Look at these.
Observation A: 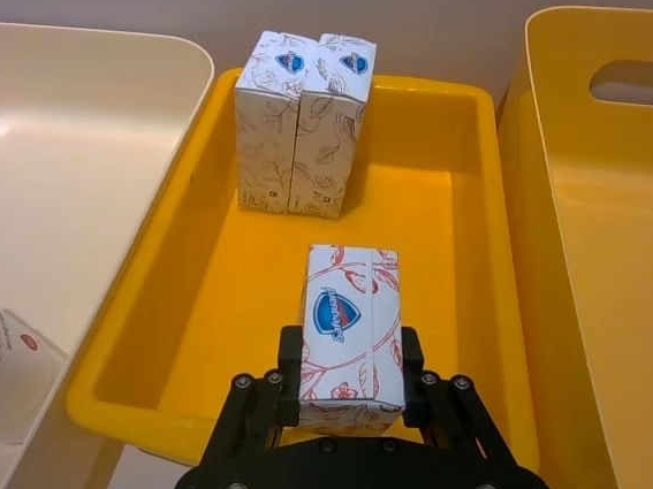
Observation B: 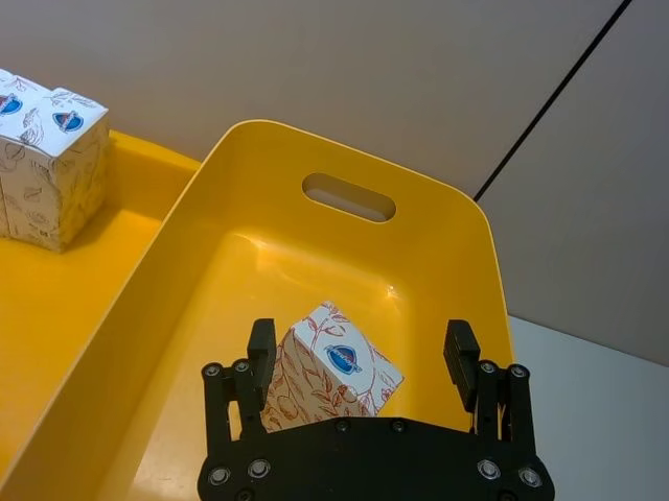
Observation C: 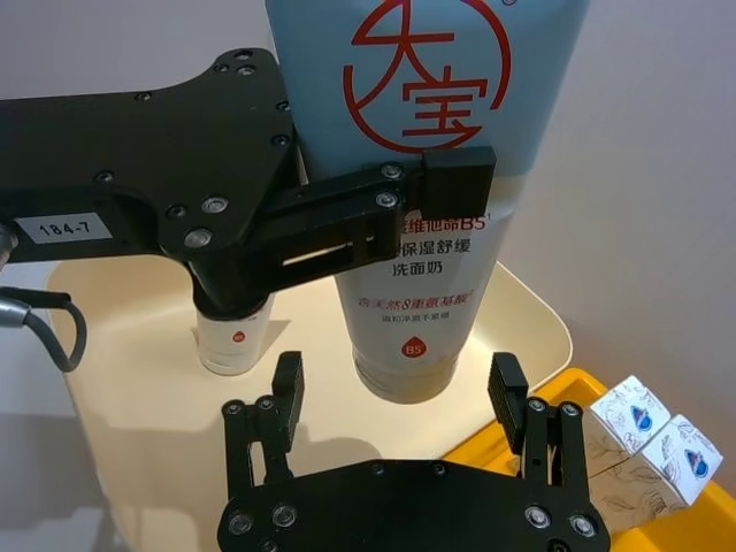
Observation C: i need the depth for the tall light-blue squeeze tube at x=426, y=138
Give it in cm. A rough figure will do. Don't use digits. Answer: ten centimetres
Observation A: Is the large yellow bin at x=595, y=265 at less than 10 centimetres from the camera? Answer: no
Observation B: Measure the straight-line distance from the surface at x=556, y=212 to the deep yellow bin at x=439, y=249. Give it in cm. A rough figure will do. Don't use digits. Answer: ten centimetres
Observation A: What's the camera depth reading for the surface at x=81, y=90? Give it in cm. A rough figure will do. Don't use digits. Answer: thirty-six centimetres
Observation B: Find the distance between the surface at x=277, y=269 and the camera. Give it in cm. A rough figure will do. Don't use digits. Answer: thirty-seven centimetres
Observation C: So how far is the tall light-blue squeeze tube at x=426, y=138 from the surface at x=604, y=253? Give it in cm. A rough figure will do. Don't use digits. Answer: thirty centimetres
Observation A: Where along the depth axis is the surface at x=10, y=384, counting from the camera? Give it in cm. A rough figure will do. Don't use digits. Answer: nineteen centimetres
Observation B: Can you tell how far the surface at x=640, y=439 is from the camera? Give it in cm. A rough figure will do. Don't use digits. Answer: thirty-eight centimetres
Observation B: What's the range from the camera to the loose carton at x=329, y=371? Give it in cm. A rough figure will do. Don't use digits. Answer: twenty-one centimetres
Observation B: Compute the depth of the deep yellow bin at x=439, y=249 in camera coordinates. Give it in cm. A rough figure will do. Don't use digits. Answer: thirty-five centimetres
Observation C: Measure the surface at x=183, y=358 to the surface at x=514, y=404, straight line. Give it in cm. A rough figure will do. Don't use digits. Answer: twenty-nine centimetres
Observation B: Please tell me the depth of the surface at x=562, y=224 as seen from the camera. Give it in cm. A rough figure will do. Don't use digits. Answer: thirty-four centimetres
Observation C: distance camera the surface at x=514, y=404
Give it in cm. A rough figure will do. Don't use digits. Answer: fifteen centimetres
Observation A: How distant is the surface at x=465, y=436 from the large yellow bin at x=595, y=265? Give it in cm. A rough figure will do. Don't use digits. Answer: twenty-three centimetres
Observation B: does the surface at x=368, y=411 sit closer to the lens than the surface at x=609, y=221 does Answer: yes
